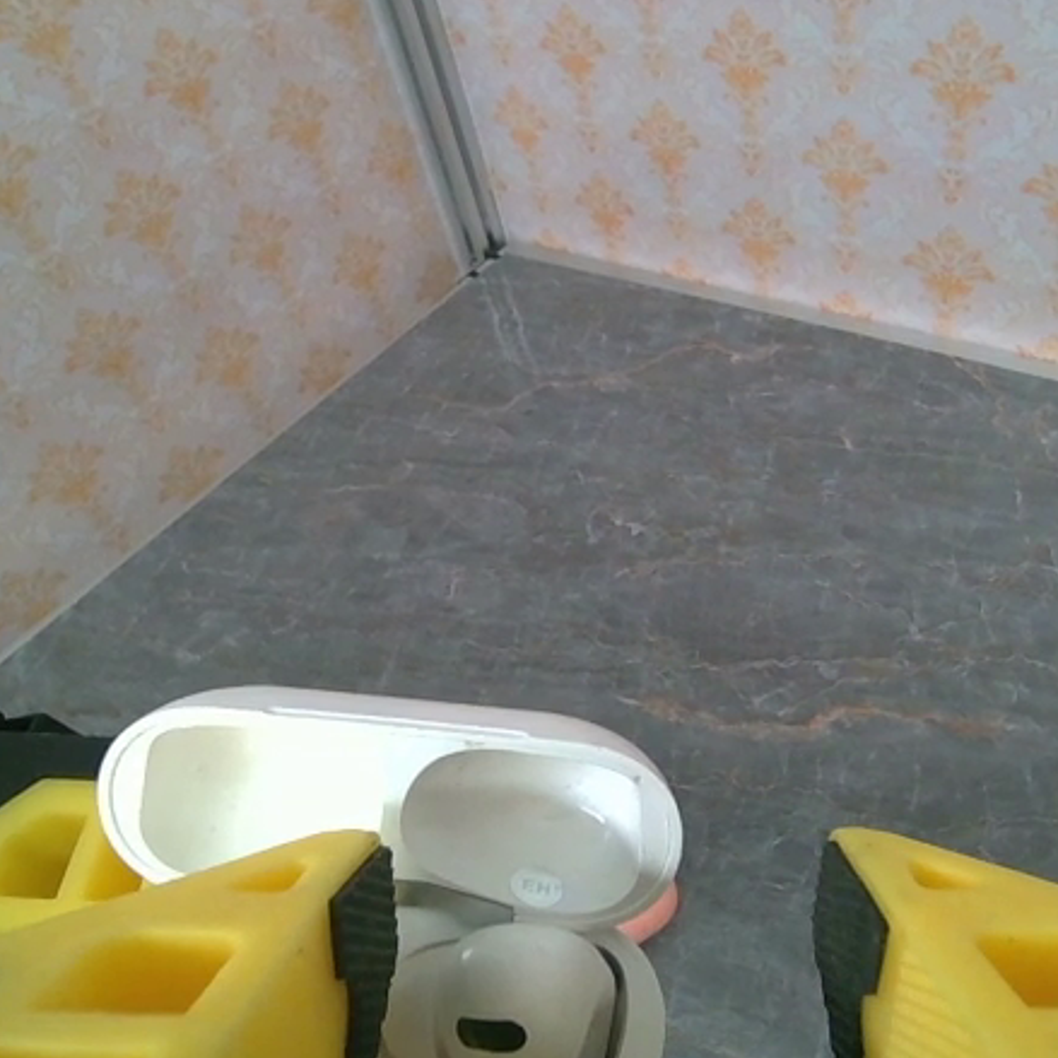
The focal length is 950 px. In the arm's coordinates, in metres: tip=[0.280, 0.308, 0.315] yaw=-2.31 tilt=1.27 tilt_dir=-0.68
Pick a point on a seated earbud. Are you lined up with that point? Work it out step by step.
Seated earbud: at (495, 1020)
Where the gripper would land if it went straight down: (623, 914)
Error right in the picture ≈ -0.015 m
Error up in the picture ≈ -0.008 m
Picture right, in the arm's axes = (cos(yaw), sin(yaw)) = (cos(-2.31), sin(-2.31)) = (-0.674, -0.739)
Picture up, in the arm's axes = (-sin(yaw), cos(yaw)) = (0.739, -0.674)
Move = error right * picture right + error up * picture up = -0.015 * (-0.674, -0.739) + (-0.008) * (0.739, -0.674) = (0.004, 0.016) m
Target = tip + move = (0.280, 0.308) + (0.004, 0.016) = (0.284, 0.324) m
Distance to move = sqrt(0.004^2 + 0.016^2) = 0.016 m
Lined up (within 0.02 m)? 0.016 < 0.02, so yes
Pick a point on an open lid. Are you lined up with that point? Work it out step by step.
Open lid: at (519, 827)
Where the gripper would land if it went straight down: (623, 914)
Error right in the picture ≈ -0.011 m
Error up in the picture ≈ 0.009 m
Picture right, in the arm's axes = (cos(yaw), sin(yaw)) = (cos(-2.31), sin(-2.31)) = (-0.674, -0.739)
Picture up, in the arm's axes = (-sin(yaw), cos(yaw)) = (0.739, -0.674)
Move = error right * picture right + error up * picture up = -0.011 * (-0.674, -0.739) + 0.009 * (0.739, -0.674) = (0.014, 0.002) m
Target = tip + move = (0.280, 0.308) + (0.014, 0.002) = (0.294, 0.310) m
Distance to move = sqrt(0.014^2 + 0.002^2) = 0.014 m
Lined up (within 0.02 m)? 0.014 < 0.02, so yes
